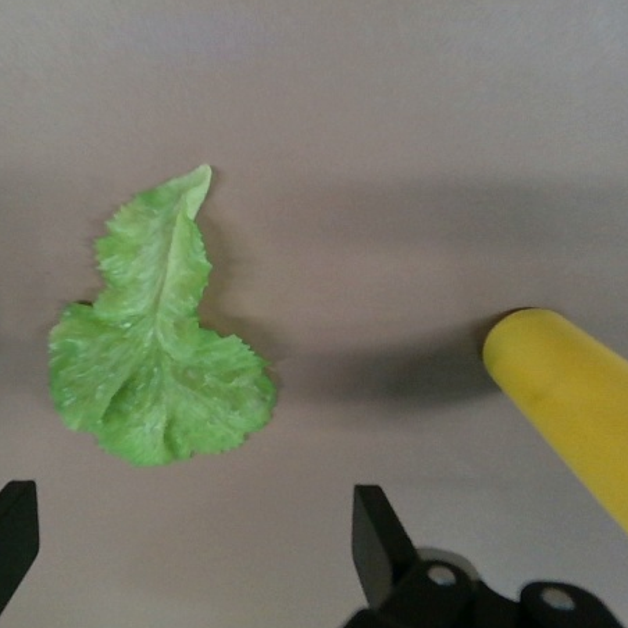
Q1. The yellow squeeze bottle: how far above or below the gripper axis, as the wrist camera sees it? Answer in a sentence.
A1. Move 0.9 centimetres up.

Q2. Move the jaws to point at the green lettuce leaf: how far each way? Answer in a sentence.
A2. Move the gripper 2.8 centimetres left and 1.7 centimetres up.

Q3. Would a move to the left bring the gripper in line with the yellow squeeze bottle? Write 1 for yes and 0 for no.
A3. 0

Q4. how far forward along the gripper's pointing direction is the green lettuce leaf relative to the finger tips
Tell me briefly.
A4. Around 11.9 centimetres to go.

